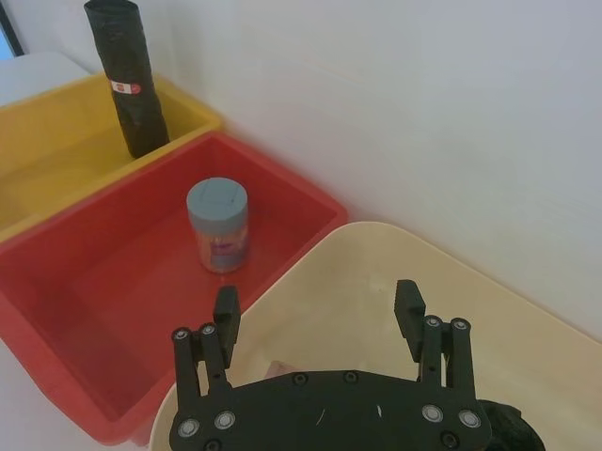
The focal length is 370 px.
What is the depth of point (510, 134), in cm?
22.8
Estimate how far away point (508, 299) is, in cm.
27.3
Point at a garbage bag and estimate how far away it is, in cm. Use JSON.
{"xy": [116, 23], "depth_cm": 32.4}
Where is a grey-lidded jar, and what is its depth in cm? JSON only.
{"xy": [216, 201], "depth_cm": 29.8}
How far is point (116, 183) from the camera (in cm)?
32.0
